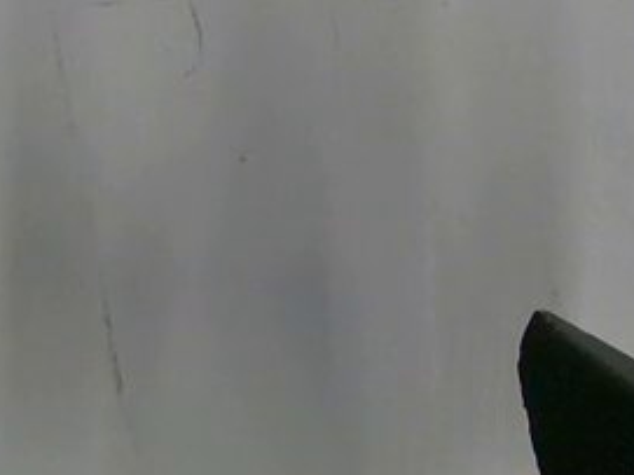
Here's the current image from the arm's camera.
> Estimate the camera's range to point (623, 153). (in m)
Roughly 0.232 meters
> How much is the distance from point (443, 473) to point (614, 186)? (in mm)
Roughly 83 millimeters
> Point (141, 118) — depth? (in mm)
Roughly 247 millimeters
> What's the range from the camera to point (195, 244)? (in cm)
Roughly 24.3 centimeters
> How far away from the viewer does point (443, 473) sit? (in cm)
Roughly 23.2 centimeters
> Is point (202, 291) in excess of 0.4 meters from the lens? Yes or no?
No
